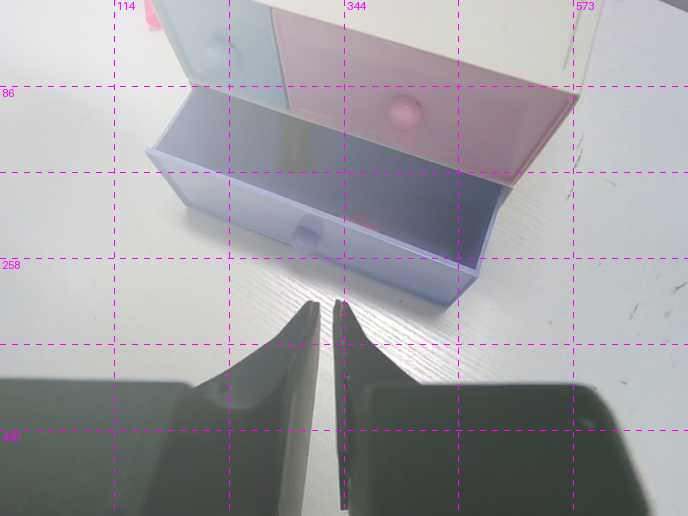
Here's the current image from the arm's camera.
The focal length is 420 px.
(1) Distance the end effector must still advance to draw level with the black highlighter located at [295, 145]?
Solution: 20.6 cm.
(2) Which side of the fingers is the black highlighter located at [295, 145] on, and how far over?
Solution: 3.4 cm left.
